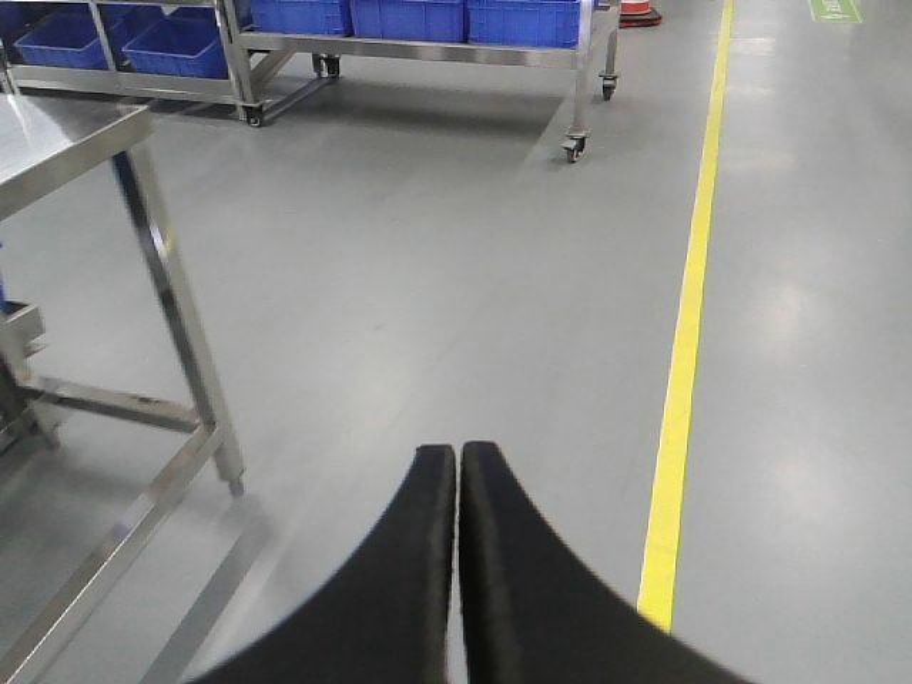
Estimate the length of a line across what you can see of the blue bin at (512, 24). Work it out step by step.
Physical size ≈ 41.6 cm
Opposite edges: (469, 24), (579, 24)
Size in the image = 579 - 469 = 110 px
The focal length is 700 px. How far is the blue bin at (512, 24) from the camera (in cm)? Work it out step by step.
Depth = focal length × physical size / size in the image = 700 × 41.6 / 110 = 264.7 cm
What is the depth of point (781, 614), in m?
1.173
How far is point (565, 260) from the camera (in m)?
2.125
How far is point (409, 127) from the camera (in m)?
3.075
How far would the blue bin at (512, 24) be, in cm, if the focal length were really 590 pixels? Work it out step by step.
Depth = focal length × physical size / size in the image = 590 × 41.6 / 110 = 223.1 cm
